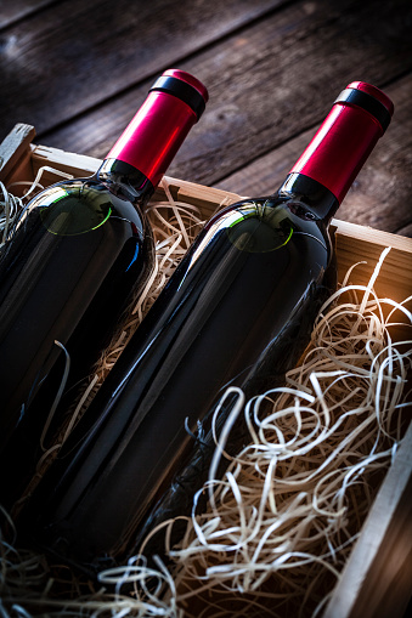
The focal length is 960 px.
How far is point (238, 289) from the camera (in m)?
0.493
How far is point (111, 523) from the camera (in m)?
0.482
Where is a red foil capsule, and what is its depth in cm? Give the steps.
Pixel: (346, 137)
Opposite edges: (319, 181), (377, 89)
Span in the image = √((377 − 319)² + (181 − 89)²) = 109 px
True span ≈ 5.9 cm
Depth = focal length × true span ÷ span in the image = 960 × 5.9 ÷ 109 = 52.0 cm
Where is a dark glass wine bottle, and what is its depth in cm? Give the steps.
Pixel: (204, 349)
Opposite edges: (62, 556), (383, 94)
Span in the image = √((383 − 62)² + (556 − 94)²) = 563 px
True span ≈ 29.2 cm
Depth = focal length × true span ÷ span in the image = 960 × 29.2 ÷ 563 = 49.8 cm
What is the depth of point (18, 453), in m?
0.516
